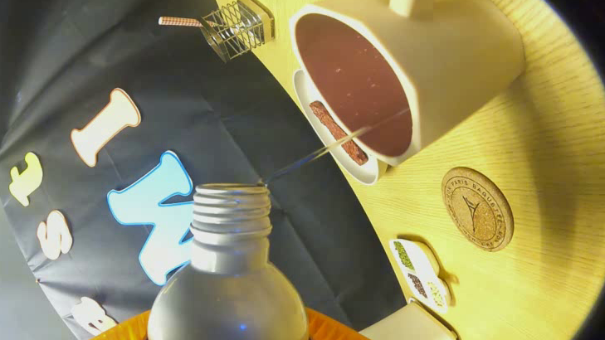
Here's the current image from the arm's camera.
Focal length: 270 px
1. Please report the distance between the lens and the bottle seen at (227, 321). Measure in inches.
Approx. 3 inches
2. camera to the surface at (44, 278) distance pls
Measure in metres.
Approx. 0.61 metres
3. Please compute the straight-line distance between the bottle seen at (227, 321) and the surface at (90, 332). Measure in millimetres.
Approx. 1111 millimetres
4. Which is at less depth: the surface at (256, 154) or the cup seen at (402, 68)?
The cup seen at (402, 68)
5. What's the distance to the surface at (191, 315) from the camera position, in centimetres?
Approx. 7 centimetres
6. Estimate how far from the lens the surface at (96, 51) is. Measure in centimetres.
Approx. 61 centimetres
